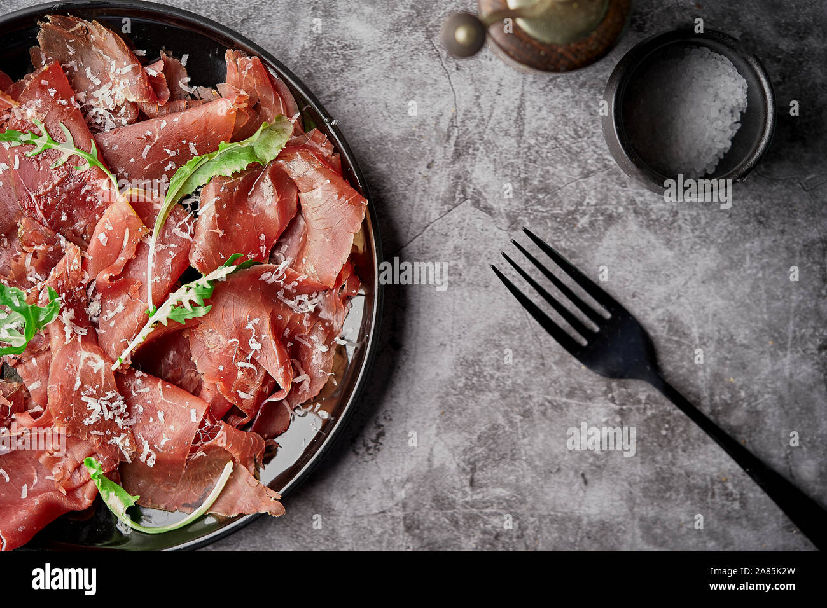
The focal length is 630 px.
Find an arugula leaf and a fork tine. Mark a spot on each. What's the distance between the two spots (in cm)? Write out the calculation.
Arugula leaf: pixel (217, 167), depth ≈ 26.6 cm
Fork tine: pixel (576, 274), depth ≈ 29.6 cm
Difference in the image plane ≈ 16.4 cm
Depth difference = 29.6 − 26.6 = 3.0 cm
Distance = √(difference in the image plane² + depth difference²) = √(16.4² + 3.0²) = 16.7 cm
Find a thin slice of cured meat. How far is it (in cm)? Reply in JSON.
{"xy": [83, 371], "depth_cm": 26.5}
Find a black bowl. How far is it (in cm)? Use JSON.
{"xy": [750, 117], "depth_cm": 28.4}
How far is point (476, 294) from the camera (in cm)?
30.2
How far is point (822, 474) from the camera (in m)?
0.30
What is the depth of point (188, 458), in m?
0.28
